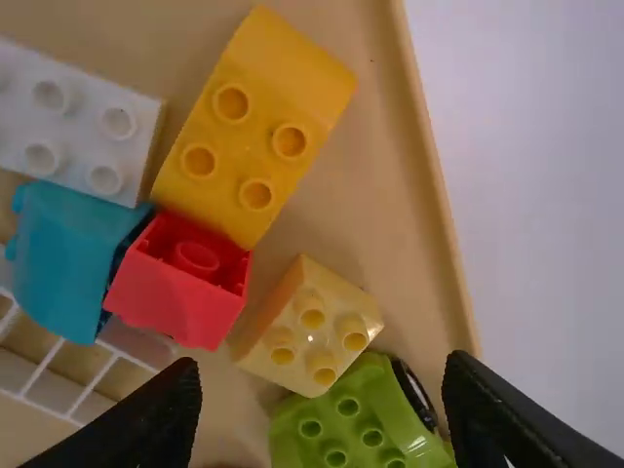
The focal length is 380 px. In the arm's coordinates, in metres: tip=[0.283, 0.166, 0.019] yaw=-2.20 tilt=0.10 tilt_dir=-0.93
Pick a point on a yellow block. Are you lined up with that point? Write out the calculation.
Yellow block: pixel (276, 95)
Spot straight below the gripper: (319, 316)
Gap right in the picture ≈ -0.010 m
Gap up in the picture ≈ 0.066 m
Picture right, in the arm's axes = (cos(yaw), sin(yaw)) = (cos(-2.20), sin(-2.20)) = (-0.589, -0.808)
Picture up, in the arm's axes = (-sin(yaw), cos(yaw)) = (0.808, -0.589)
Move = gap right × picture right + gap up × picture up = -0.010 × (-0.589, -0.808) + 0.066 × (0.808, -0.589) = (0.059, -0.031) m
Goal = tip + move = (0.283, 0.166) + (0.059, -0.031) = (0.342, 0.135) m
Distance to move = √(0.059² + (-0.031)²) = 0.067 m
Lined up (within 0.02 m)? 0.067 ≥ 0.02, so no
